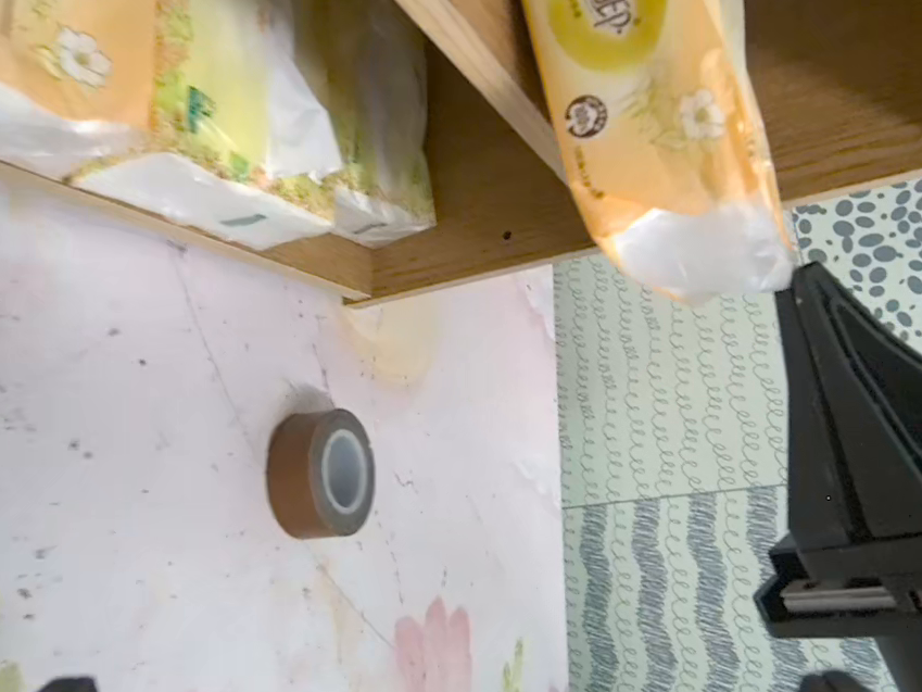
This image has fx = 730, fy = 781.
Input: The tape roll would fall on which page of a book spread, left or right, if the image is printed as-is? Answer in JSON.
Output: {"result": "left"}
Input: To set a cup down as far from the tape roll as possible, which side of the image should it go on, right or left? Answer in JSON.
Output: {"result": "right"}
